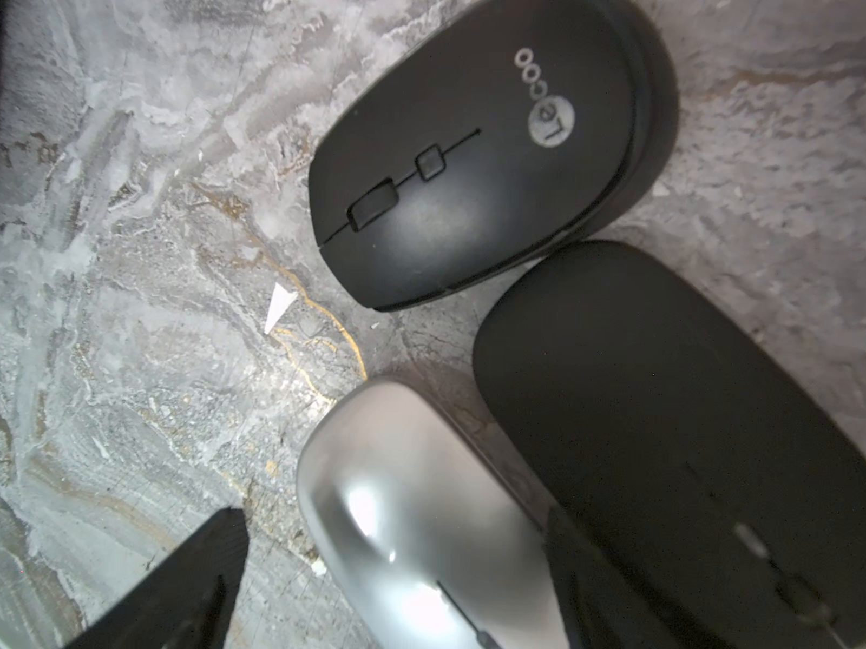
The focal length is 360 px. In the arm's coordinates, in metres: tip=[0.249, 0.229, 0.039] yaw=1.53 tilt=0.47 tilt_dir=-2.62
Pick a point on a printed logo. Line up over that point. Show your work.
Printed logo: at (552, 121)
Where the gripper would land: (410, 506)
Offset right in the picture ~ 0.033 m
Offset up in the picture ~ 0.091 m
Picture right, in the arm's axes = (cos(yaw), sin(yaw)) = (cos(1.53), sin(1.53)) = (0.041, 0.999)
Picture up, in the arm's axes = (-sin(yaw), cos(yaw)) = (-0.999, 0.041)
Move = offset right * picture right + offset up * picture up = 0.033 * (0.041, 0.999) + 0.091 * (-0.999, 0.041) = (-0.090, 0.037) m
Goal = tip + move = (0.249, 0.229) + (-0.090, 0.037) = (0.159, 0.266) m
Length of the move = sqrt((-0.090)**2 + 0.037**2) = 0.097 m
Already lined up (within 0.02 m)? 0.097 >= 0.02, so no
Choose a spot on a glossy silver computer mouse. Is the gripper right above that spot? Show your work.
Glossy silver computer mouse: at (406, 482)
Where the gripper would land: (410, 506)
Offset right in the picture ~ -0.001 m
Offset up in the picture ~ 0.006 m
Picture right, in the arm's axes = (cos(yaw), sin(yaw)) = (cos(1.53), sin(1.53)) = (0.041, 0.999)
Picture up, in the arm's axes = (-sin(yaw), cos(yaw)) = (-0.999, 0.041)
Move = offset right * picture right + offset up * picture up = -0.001 * (0.041, 0.999) + 0.006 * (-0.999, 0.041) = (-0.006, -0.001) m
Goal = tip + move = (0.249, 0.229) + (-0.006, -0.001) = (0.243, 0.228) m
Length of the move = sqrt((-0.006)**2 + (-0.001)**2) = 0.006 m
Lined up (within 0.02 m)? 0.006 < 0.02, so yes
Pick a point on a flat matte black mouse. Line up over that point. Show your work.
Flat matte black mouse: at (686, 421)
Where the gripper would land: (410, 506)
Offset right in the picture ~ 0.067 m
Offset up in the picture ~ 0.030 m
Picture right, in the arm's axes = (cos(yaw), sin(yaw)) = (cos(1.53), sin(1.53)) = (0.041, 0.999)
Picture up, in the arm's axes = (-sin(yaw), cos(yaw)) = (-0.999, 0.041)
Move = offset right * picture right + offset up * picture up = 0.067 * (0.041, 0.999) + 0.030 * (-0.999, 0.041) = (-0.027, 0.068) m
Goal = tip + move = (0.249, 0.229) + (-0.027, 0.068) = (0.222, 0.297) m
Length of the move = sqrt((-0.027)**2 + 0.068**2) = 0.073 m
Already lined up (within 0.02 m)? 0.073 >= 0.02, so no
